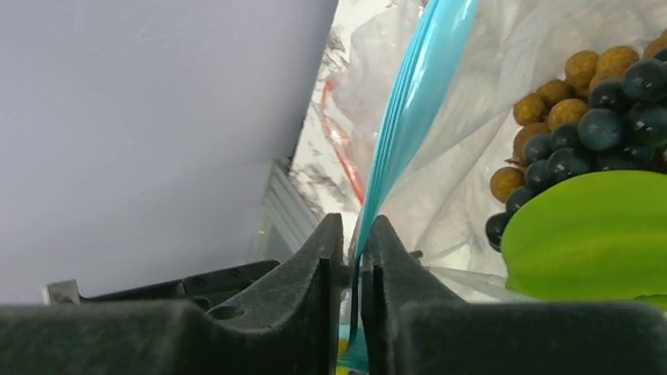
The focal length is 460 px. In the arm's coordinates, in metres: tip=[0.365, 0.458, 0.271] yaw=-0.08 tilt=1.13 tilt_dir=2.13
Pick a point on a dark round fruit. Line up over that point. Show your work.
Dark round fruit: pixel (646, 83)
Where the gripper would land: (650, 175)
Gap right in the picture ≈ 0.029 m
Gap up in the picture ≈ 0.051 m
Picture right, in the arm's axes = (cos(yaw), sin(yaw)) = (cos(-0.08), sin(-0.08)) = (0.997, -0.080)
Picture up, in the arm's axes = (-sin(yaw), cos(yaw)) = (0.080, 0.997)
Move = gap right · picture right + gap up · picture up = 0.029 · (0.997, -0.080) + 0.051 · (0.080, 0.997) = (0.033, 0.049) m
Target = tip + move = (0.365, 0.458) + (0.033, 0.049) = (0.398, 0.507) m
Length of the move = √(0.033² + 0.049²) = 0.059 m
Already lined up (within 0.02 m)? 0.059 ≥ 0.02, so no
